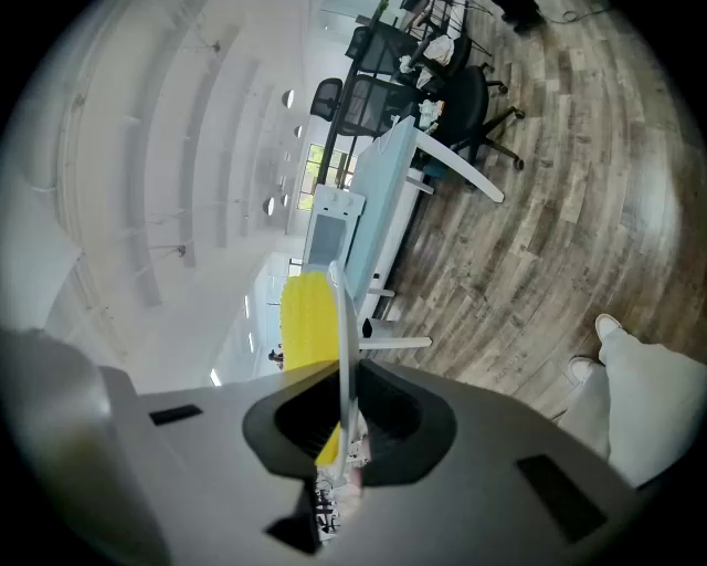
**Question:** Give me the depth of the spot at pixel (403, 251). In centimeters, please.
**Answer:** 174.3 centimeters

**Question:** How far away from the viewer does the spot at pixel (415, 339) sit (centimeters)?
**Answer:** 118.7 centimeters

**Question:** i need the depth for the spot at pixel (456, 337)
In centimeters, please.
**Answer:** 100.2 centimeters

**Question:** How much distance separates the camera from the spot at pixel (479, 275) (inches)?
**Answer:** 35.7 inches

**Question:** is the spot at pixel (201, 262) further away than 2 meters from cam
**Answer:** Yes

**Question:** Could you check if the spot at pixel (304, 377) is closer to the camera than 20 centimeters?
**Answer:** Yes

